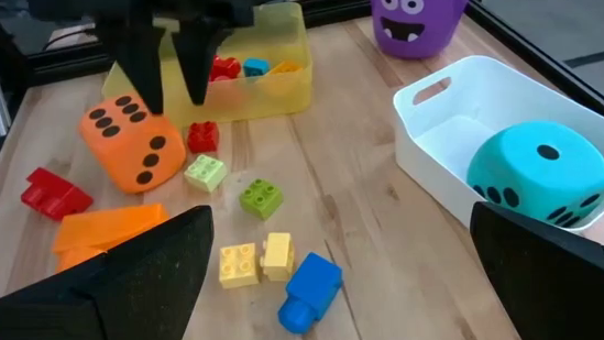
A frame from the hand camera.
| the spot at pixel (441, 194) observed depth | 343 millimeters |
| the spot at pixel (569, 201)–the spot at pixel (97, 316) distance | 309 millimeters |
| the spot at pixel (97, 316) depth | 60 millimeters |
